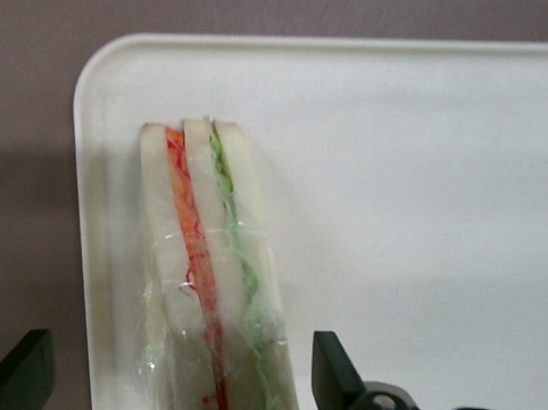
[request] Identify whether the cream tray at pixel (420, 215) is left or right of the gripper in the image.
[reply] Right.
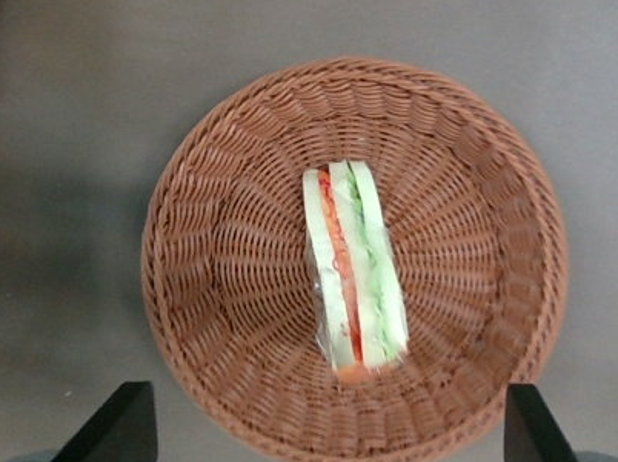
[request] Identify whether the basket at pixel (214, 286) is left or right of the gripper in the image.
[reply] Left.
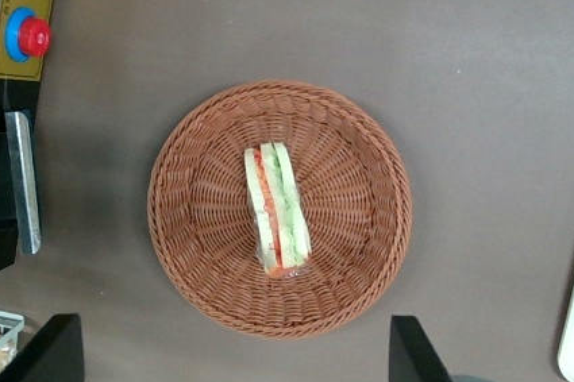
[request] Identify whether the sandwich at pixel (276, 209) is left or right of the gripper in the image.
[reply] Right.
